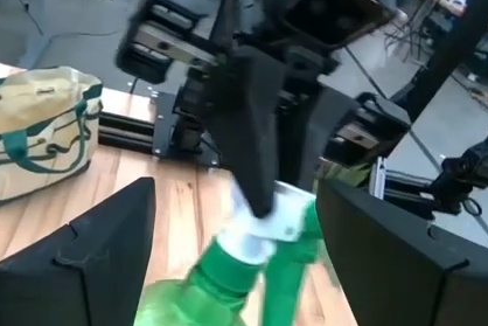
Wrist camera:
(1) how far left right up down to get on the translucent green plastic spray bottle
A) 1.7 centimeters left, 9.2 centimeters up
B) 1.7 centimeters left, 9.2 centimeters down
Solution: B) 1.7 centimeters left, 9.2 centimeters down
